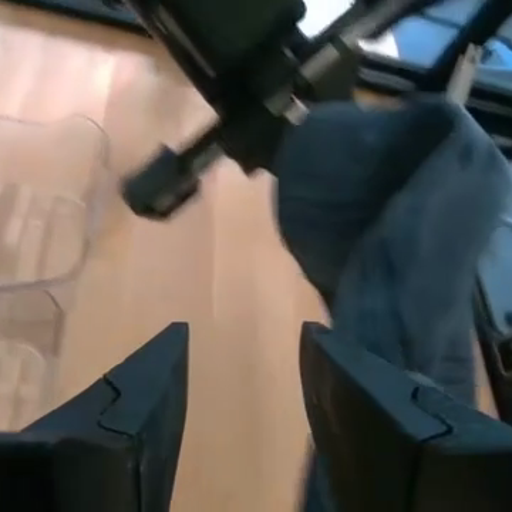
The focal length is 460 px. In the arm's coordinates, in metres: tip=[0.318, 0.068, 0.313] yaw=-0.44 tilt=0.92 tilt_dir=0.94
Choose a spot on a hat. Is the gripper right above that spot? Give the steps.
Hat: pixel (393, 235)
Spot straight below the gripper: (116, 483)
Offset right in the image ≈ 0.046 m
Offset up in the image ≈ 0.034 m
Image right, in the arm's axes = (cos(yaw), sin(yaw)) = (cos(-0.44), sin(-0.44)) = (0.905, -0.426)
Image up, in the arm's axes = (-sin(yaw), cos(yaw)) = (0.426, 0.905)
Move = offset right × image right + offset up × image up = 0.046 × (0.905, -0.426) + 0.034 × (0.426, 0.905) = (0.056, 0.011) m
Target = tip + move = (0.318, 0.068) + (0.056, 0.011) = (0.374, 0.079) m
Length of the move = √(0.056² + 0.011²) = 0.057 m
Lined up (within 0.02 m)? 0.057 ≥ 0.02, so no
